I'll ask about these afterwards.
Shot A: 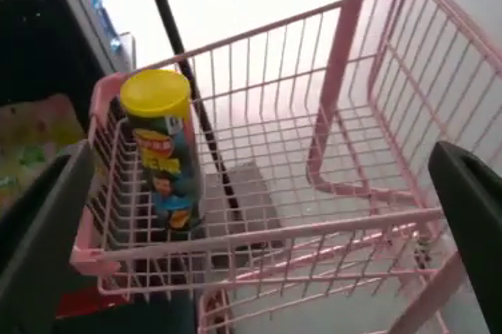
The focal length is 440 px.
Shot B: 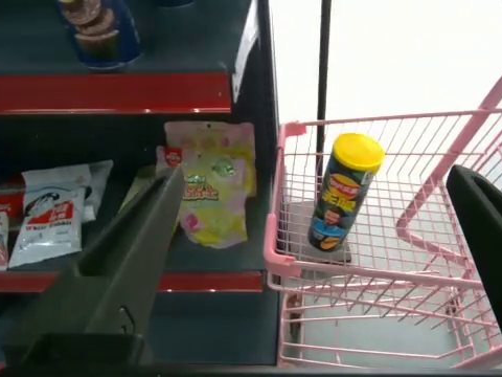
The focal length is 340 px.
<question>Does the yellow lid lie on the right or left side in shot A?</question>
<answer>left</answer>
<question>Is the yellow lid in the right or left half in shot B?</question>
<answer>right</answer>
